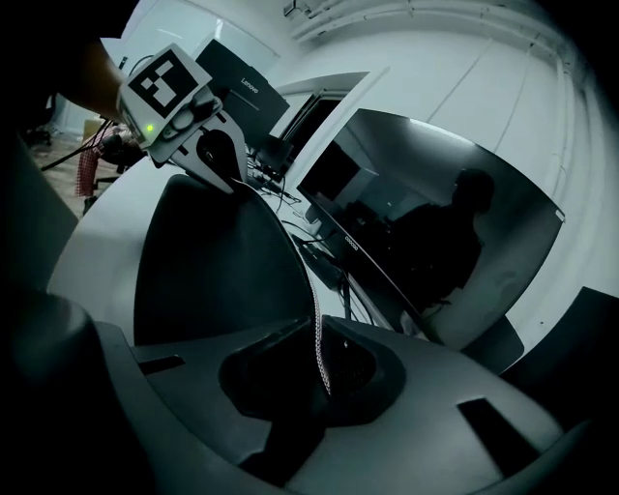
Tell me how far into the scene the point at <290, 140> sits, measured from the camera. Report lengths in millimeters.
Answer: The point at <290, 140> sits about 1365 millimeters away.
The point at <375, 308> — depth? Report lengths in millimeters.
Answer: The depth is 363 millimeters.
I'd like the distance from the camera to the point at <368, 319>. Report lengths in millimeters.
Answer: It's about 321 millimeters away.
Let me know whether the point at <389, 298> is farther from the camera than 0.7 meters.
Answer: no
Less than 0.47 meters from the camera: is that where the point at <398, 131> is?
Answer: yes
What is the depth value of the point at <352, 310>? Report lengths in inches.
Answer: The depth is 12.2 inches.
